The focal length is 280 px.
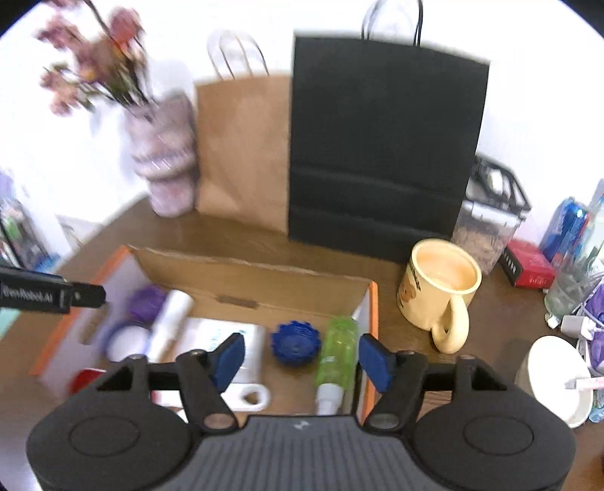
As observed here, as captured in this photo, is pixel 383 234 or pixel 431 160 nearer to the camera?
pixel 431 160

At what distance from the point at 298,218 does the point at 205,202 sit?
8.19 inches

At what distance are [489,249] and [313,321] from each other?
294mm

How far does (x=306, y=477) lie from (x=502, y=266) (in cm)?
52.1

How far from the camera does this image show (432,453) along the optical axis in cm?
4.3

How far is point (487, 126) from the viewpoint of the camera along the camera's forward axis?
1.090 ft

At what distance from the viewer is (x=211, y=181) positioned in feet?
1.63

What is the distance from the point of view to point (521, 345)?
29.6cm

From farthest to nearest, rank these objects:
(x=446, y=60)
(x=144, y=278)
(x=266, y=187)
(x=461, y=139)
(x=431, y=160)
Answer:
1. (x=266, y=187)
2. (x=144, y=278)
3. (x=431, y=160)
4. (x=461, y=139)
5. (x=446, y=60)

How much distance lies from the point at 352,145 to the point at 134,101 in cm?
40.1

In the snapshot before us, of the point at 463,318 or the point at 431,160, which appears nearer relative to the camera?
the point at 463,318

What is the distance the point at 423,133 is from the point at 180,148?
0.40 metres

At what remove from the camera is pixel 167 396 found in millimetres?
222

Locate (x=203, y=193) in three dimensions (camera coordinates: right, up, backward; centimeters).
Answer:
(-19.7, 15.6, -51.4)

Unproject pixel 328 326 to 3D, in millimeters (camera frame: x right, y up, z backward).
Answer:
(28, -60, -305)

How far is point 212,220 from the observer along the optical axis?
50.9cm

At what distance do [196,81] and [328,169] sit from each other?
1.077 feet

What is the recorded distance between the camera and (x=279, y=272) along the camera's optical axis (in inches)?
12.09

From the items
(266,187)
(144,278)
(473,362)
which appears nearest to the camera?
(473,362)

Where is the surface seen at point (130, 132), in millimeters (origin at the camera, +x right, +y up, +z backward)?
(-316, 256, -396)

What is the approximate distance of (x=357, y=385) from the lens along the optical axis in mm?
238

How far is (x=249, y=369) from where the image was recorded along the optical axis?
0.800 feet

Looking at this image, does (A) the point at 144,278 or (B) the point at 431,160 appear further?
(A) the point at 144,278
